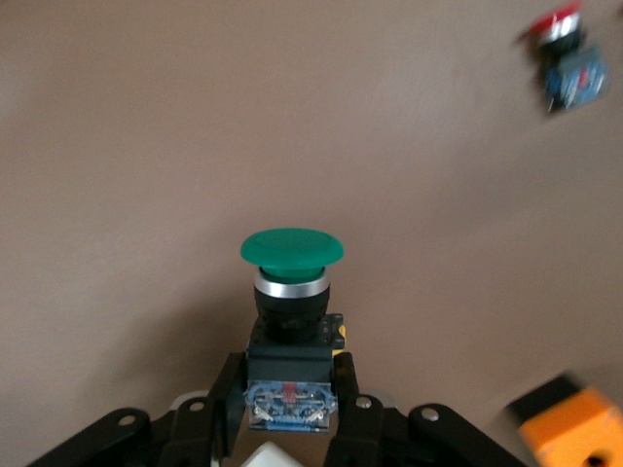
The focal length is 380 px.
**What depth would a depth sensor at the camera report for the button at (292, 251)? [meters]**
0.145m

